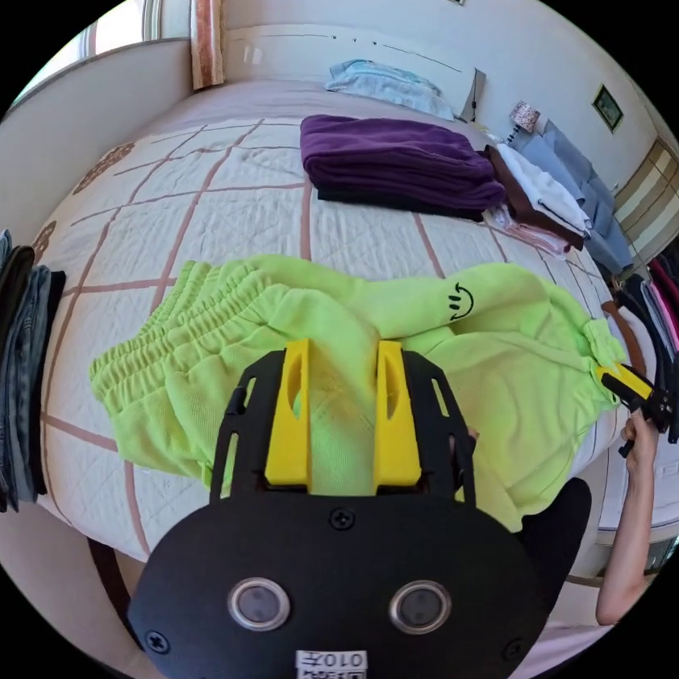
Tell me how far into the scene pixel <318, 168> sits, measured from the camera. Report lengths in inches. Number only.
11

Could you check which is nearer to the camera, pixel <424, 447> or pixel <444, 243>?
pixel <424, 447>

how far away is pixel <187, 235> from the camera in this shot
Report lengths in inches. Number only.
11

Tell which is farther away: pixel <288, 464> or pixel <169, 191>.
pixel <169, 191>

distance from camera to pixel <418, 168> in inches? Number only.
12

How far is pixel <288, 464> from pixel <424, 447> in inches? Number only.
2

